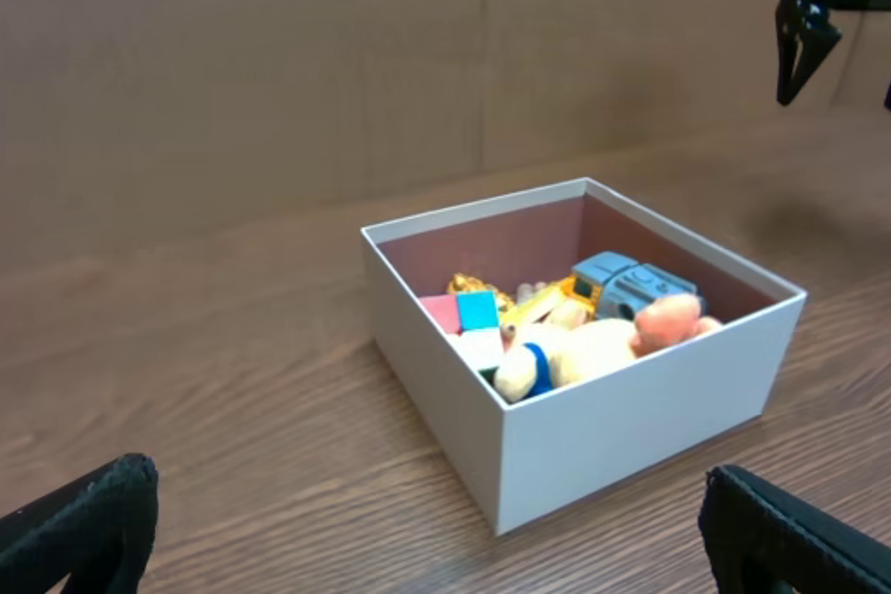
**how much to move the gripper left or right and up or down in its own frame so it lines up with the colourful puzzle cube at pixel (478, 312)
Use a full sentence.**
The sideways and vertical offset from the gripper's axis to the colourful puzzle cube at pixel (478, 312) is 2.8 cm right and 9.4 cm down.

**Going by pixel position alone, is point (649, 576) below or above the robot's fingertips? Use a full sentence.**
In the frame, point (649, 576) is below the robot's fingertips.

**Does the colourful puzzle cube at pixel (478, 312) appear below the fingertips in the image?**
No.

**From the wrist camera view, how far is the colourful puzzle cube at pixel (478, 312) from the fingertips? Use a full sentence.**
Right now, the colourful puzzle cube at pixel (478, 312) is 25.1 cm from the gripper tips.

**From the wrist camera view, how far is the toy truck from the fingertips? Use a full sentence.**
Right now, the toy truck is 28.7 cm from the gripper tips.

